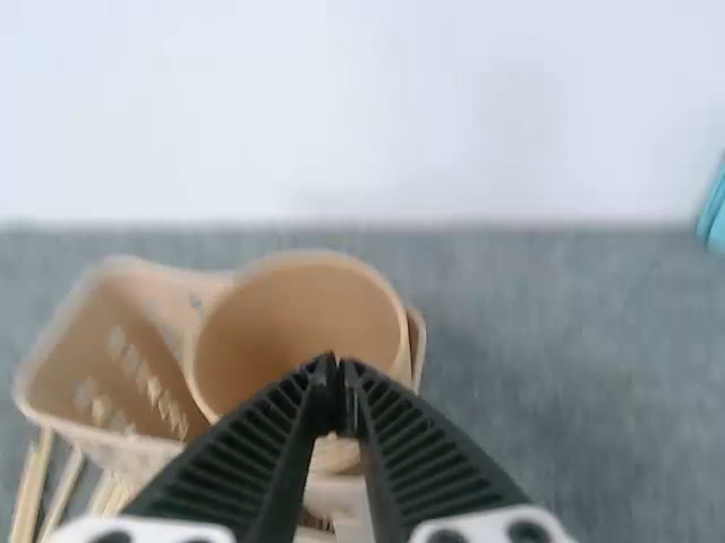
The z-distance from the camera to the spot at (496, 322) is 39.1 cm.
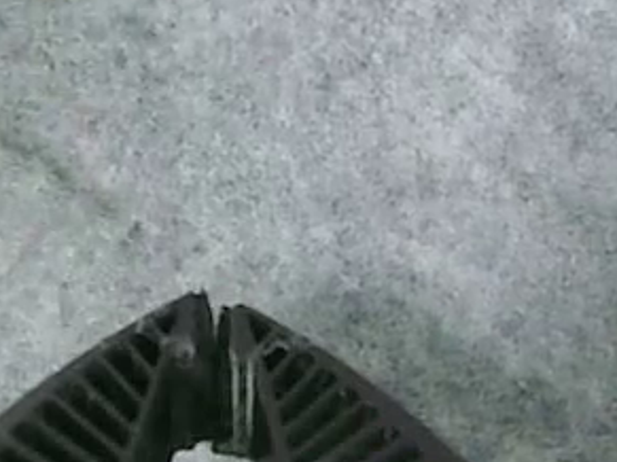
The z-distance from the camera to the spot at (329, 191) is 16.8 cm.
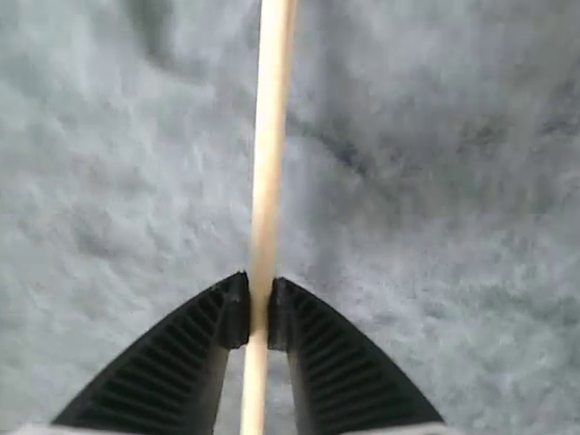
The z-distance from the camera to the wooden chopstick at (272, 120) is 11.0 cm.
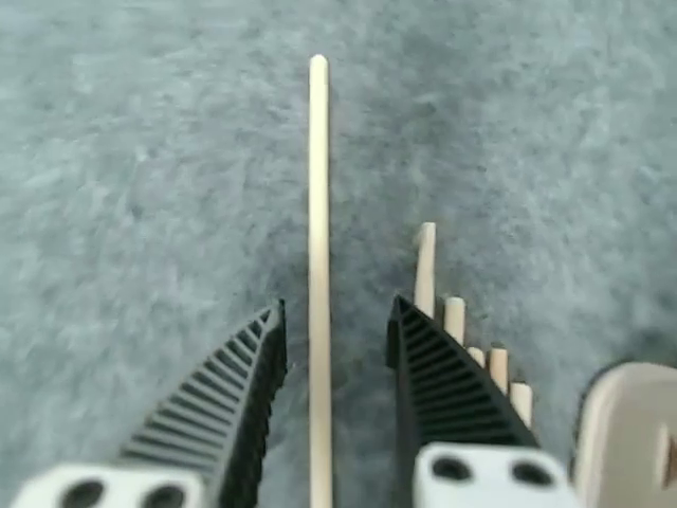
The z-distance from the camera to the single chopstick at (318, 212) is 14.0 cm.
